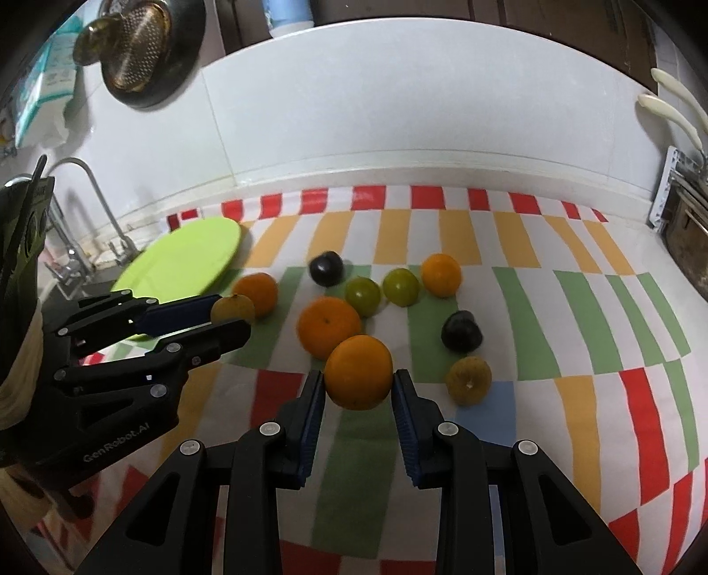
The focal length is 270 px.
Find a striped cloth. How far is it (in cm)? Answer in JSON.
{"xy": [525, 284], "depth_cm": 20.8}
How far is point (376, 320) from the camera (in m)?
0.203
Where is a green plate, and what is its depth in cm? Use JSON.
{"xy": [188, 258], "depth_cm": 30.5}
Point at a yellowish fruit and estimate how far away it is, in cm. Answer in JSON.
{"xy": [468, 380], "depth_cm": 13.7}
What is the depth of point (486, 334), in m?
0.181
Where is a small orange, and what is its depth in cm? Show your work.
Location: (359, 366)
Endpoints: (358, 335), (358, 410)
Size in pixels = 410 - 335 = 75 px
Physical size ≈ 3.3 cm
Distance = focal length * physical size / size in pixels = 270 * 3.3 / 75 = 11.9 cm
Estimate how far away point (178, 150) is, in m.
0.314
